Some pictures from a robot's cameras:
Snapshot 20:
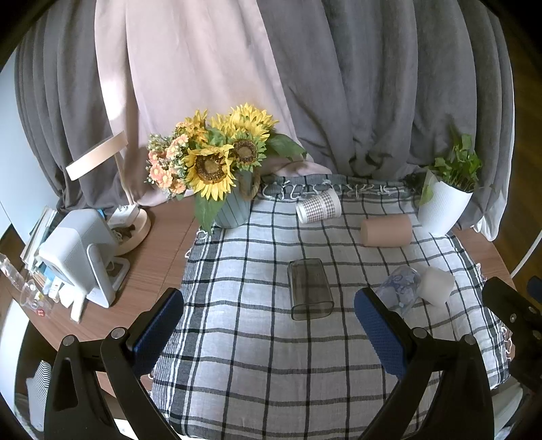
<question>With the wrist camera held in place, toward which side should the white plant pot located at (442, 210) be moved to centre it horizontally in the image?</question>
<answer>Left</answer>
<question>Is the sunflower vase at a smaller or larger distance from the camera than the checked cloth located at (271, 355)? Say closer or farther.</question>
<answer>Farther</answer>
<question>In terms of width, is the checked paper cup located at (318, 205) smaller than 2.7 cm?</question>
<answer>No</answer>
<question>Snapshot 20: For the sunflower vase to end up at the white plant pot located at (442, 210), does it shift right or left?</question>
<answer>Right</answer>
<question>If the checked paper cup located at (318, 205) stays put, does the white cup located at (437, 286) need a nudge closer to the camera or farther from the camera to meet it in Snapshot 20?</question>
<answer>Farther</answer>
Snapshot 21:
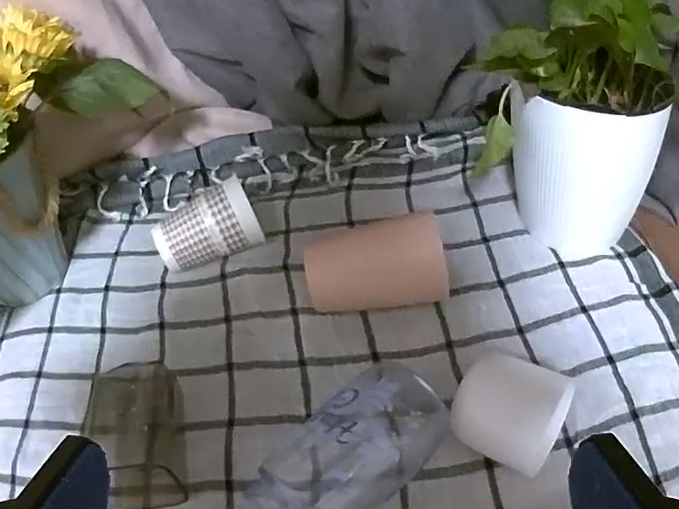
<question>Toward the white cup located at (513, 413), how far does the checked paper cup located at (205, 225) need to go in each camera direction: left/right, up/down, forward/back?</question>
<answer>Right by 22.0 cm; down by 12.7 cm; back by 17.4 cm</answer>
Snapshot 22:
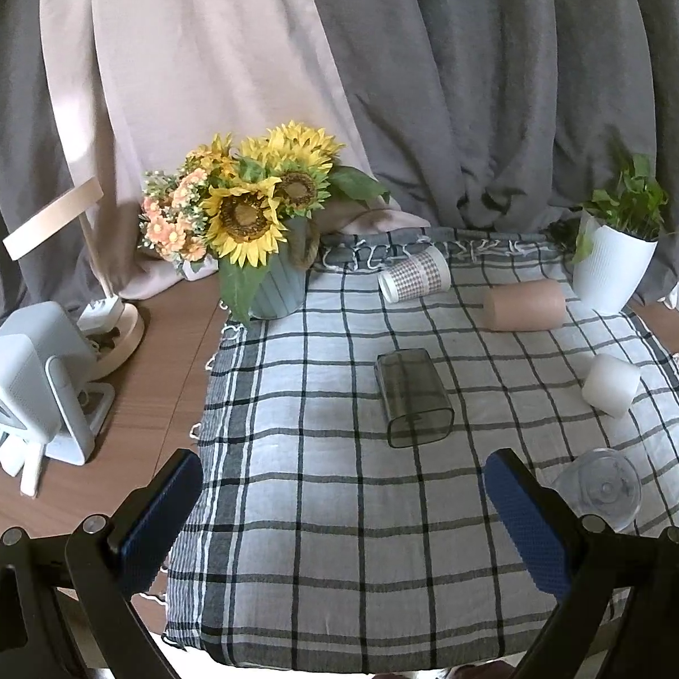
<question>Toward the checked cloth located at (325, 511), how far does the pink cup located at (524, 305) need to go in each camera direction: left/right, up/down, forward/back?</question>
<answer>Left by 25.8 cm; down by 21.5 cm; back by 10.6 cm</answer>
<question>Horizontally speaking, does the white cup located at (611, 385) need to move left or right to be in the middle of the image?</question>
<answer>Left</answer>
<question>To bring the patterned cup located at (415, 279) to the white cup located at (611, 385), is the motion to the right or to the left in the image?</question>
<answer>Right</answer>
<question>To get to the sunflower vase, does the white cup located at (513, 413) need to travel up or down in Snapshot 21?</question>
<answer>Up</answer>
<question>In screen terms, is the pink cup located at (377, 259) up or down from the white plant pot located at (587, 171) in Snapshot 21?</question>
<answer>Down</answer>
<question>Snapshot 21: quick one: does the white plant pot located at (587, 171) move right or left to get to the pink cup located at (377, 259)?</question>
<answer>Left</answer>
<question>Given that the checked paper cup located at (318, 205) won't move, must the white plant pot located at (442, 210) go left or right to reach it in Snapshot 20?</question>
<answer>Left</answer>
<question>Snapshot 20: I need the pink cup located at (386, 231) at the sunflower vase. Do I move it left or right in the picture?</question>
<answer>Left</answer>
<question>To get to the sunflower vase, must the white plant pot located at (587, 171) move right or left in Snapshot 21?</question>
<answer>Left</answer>
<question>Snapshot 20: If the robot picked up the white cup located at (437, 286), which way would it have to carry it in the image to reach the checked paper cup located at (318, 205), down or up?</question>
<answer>Up</answer>
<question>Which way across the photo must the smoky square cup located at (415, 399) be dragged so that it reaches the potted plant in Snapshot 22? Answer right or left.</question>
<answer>Right</answer>
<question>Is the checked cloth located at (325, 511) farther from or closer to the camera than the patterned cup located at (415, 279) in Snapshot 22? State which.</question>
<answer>Closer</answer>
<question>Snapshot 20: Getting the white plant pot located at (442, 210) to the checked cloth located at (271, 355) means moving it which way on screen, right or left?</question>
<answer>Left</answer>
